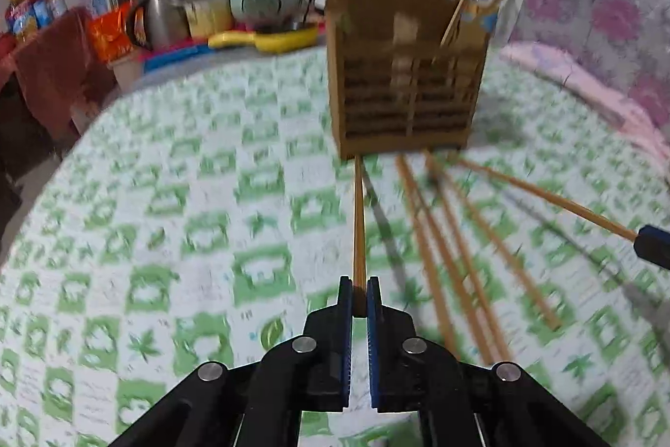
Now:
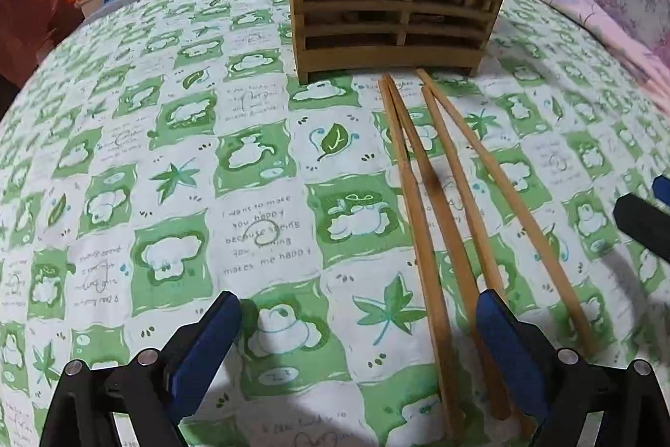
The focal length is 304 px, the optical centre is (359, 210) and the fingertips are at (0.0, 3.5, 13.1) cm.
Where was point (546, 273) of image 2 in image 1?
[514, 277]
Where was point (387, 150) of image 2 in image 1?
[404, 205]
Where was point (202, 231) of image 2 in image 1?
[286, 255]
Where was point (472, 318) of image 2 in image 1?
[461, 303]
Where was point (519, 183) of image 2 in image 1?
[494, 220]
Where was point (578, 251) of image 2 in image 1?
[541, 262]
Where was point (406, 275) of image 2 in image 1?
[418, 277]
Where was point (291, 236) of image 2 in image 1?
[347, 256]
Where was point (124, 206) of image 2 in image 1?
[222, 239]
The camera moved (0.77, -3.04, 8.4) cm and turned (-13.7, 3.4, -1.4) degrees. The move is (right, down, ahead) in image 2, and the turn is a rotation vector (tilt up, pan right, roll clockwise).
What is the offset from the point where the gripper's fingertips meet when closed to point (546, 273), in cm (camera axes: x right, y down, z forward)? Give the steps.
Same point in image 1: (514, 277)
Lens distortion: noticeable, but triangulation still works here
Without the rotation = (514, 277) rotated by (13.7, -3.4, 1.4) degrees = (488, 206)
Shift in y = 206 − 273 = -67 px
Pixels from centre = 206 − 210 = -4 px
Depth = (focal length × move down − pixels from centre × move ahead) / shift = (304 × (-3.04) − (-4) × 8.4) / (-67) = (-924.16 − (-33.6)) / (-67) = -890.56 / (-67) = 13.3 cm
Right of the camera ≈ 9.7 cm
Down from the camera ≈ 3.2 cm
From the fingertips = (right, down, depth) − fingertips = (9.7, 3.2, 13.3) − (0.0, 3.5, 13.1) = (9.7, -0.3, 0.2) cm
Between the fingers? no
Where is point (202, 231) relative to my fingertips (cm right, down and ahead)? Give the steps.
Same point in image 1: (286, 255)
Lens distortion: too large to triangulate
Depth by eye ≈ 12.8 cm
Right of the camera ≈ -7.3 cm
Down from the camera ≈ 0.9 cm
From the fingertips = (right, down, depth) − fingertips = (-7.3, 0.9, 12.8) − (0.0, 3.5, 13.1) = (-7.3, -2.6, -0.3) cm
Between the fingers? no
